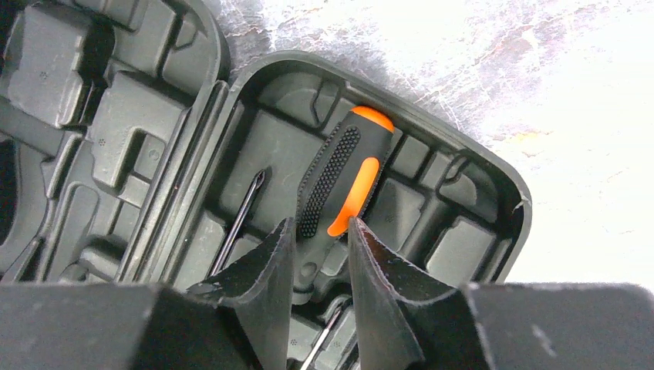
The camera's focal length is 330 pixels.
Operator: If a robot asked for the rightmost of the black-and-orange screwdriver seen at (x=342, y=176) and the thin dark metal rod seen at (x=225, y=248) picked the black-and-orange screwdriver seen at (x=342, y=176), did it make a mistake?
A: yes
B: no
Robot: B
Operator: If the image were displayed upside down on a monitor, which of the black-and-orange screwdriver seen at (x=342, y=176) or the thin dark metal rod seen at (x=225, y=248) would a viewer see further down the screen?
A: the thin dark metal rod
B: the black-and-orange screwdriver
Robot: B
Operator: To slide the thin dark metal rod seen at (x=225, y=248) away from the black-and-orange screwdriver seen at (x=342, y=176), which way do I push it, left or right, from the camera's view?
A: right
B: left
Robot: B
